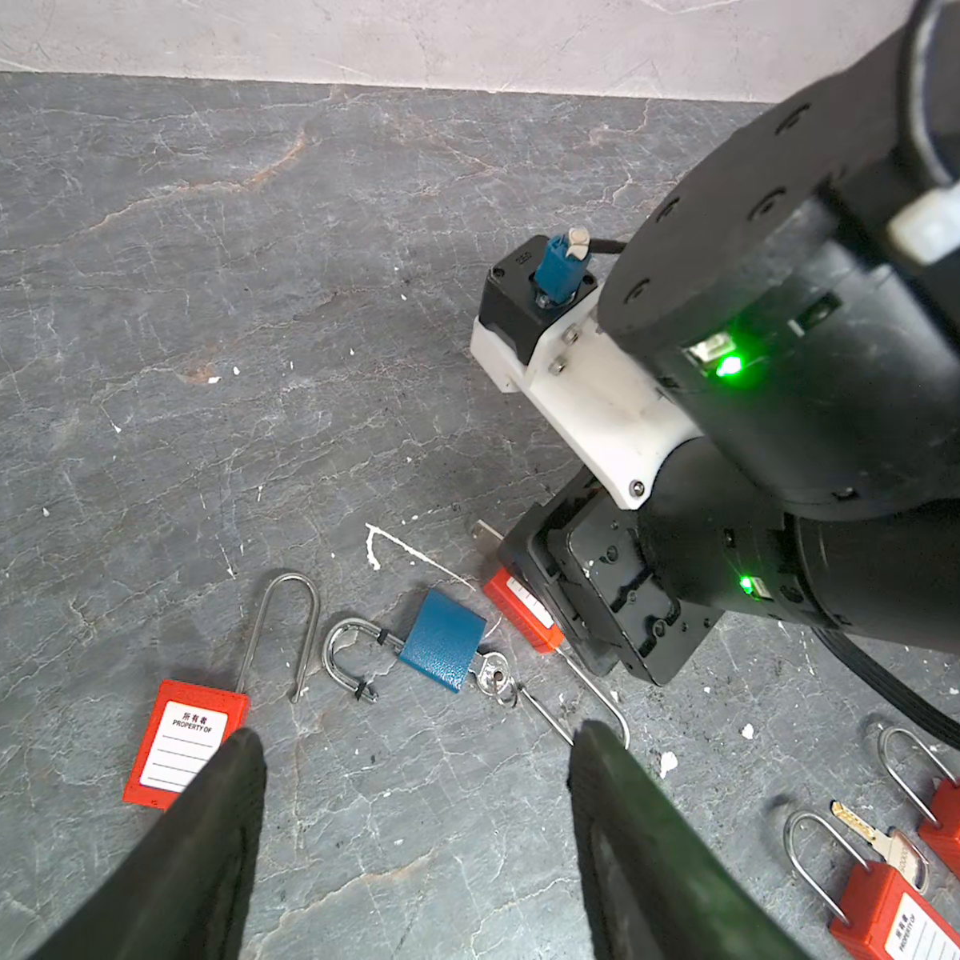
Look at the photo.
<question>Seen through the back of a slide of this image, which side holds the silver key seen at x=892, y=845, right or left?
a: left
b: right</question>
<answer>a</answer>
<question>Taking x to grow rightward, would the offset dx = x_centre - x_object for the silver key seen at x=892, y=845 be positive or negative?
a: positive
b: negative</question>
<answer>b</answer>
